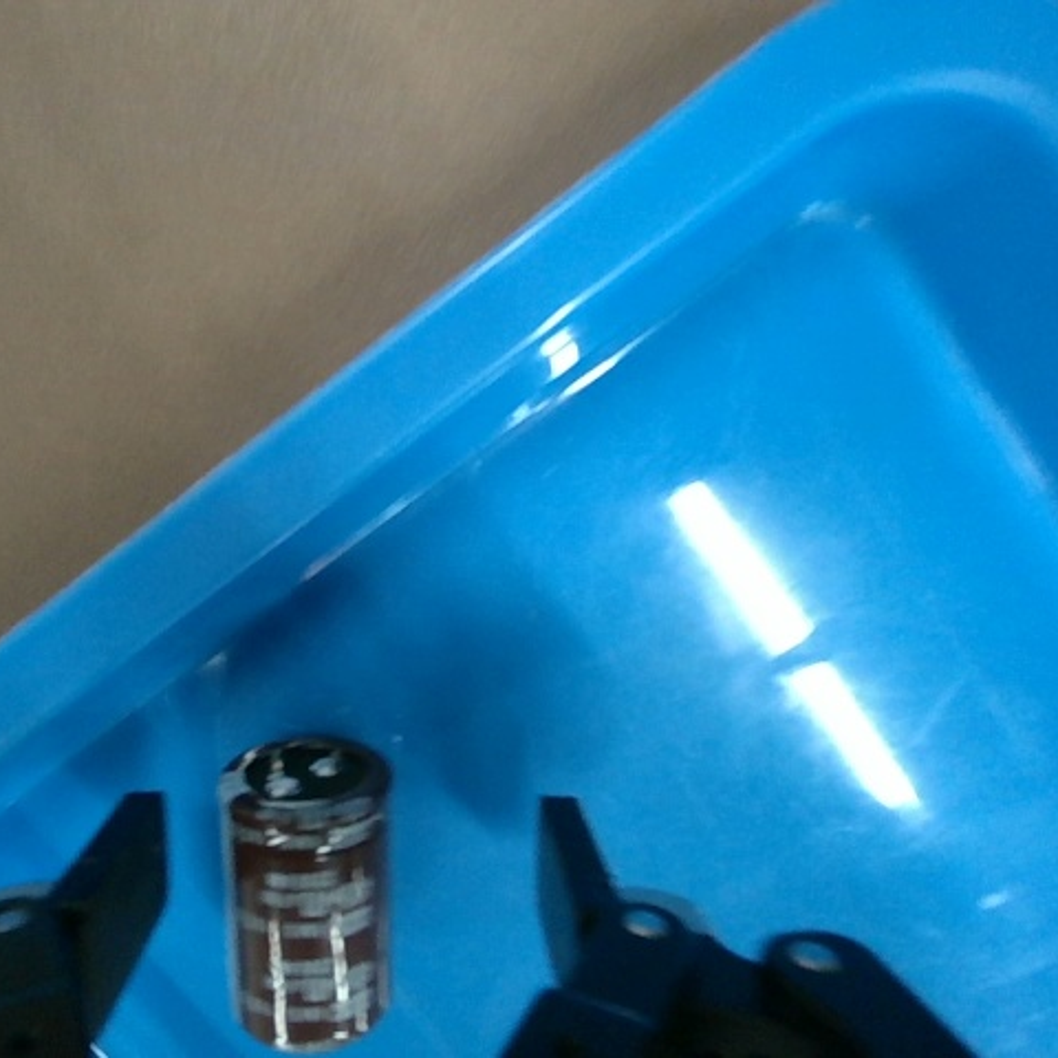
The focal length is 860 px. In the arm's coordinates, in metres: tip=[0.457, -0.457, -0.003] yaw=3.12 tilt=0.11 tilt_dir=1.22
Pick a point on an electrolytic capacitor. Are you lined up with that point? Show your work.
Electrolytic capacitor: at (309, 891)
Spot straight below the gripper: (350, 861)
Gap right in the picture ~ -0.002 m
Gap up in the picture ~ 0.016 m, ignoring height (the point only appears below the landing spot because of the viewpoint)
Picture right, in the arm's axes = (cos(yaw), sin(yaw)) = (cos(3.12), sin(3.12)) = (-1.000, 0.022)
Picture up, in the arm's axes = (-sin(yaw), cos(yaw)) = (-0.022, -1.000)
Move = gap right * picture right + gap up * picture up = -0.002 * (-1.000, 0.022) + 0.016 * (-0.022, -1.000) = (0.002, -0.016) m
Target = tip + move = (0.457, -0.457) + (0.002, -0.016) = (0.459, -0.473) m
Distance to move = sqrt(0.002**2 + (-0.016)**2) = 0.016 m
Lined up (within 0.02 m)? 0.016 < 0.02, so yes
